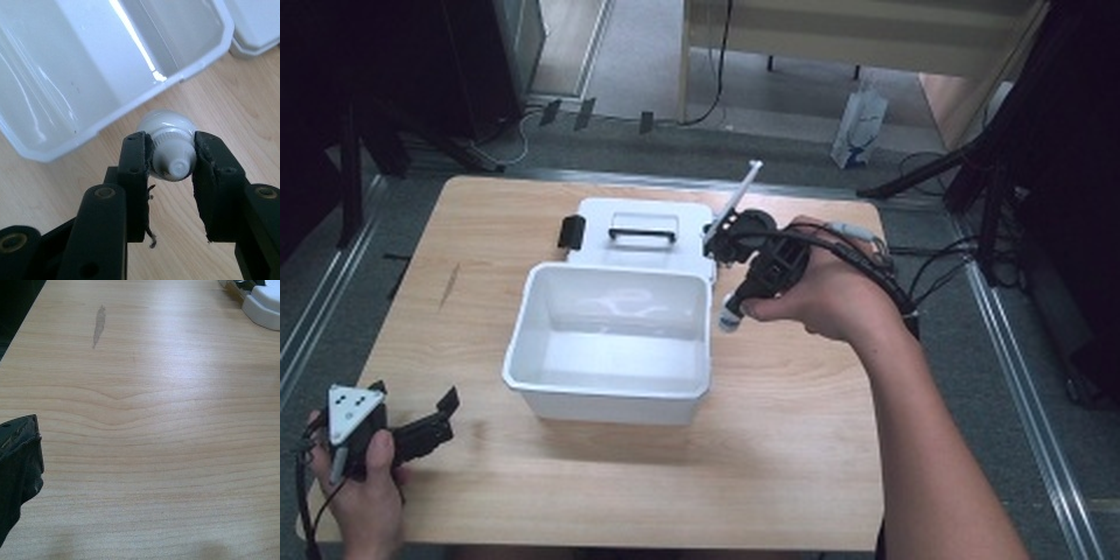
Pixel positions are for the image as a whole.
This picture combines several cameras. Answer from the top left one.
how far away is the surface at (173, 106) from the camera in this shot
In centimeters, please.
30.4cm.
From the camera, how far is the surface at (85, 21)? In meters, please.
0.295m.
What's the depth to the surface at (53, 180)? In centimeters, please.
30.4cm.
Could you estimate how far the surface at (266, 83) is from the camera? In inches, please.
12.0in.
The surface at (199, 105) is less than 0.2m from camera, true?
Nope.
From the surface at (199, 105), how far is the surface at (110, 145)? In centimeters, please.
11.7cm.
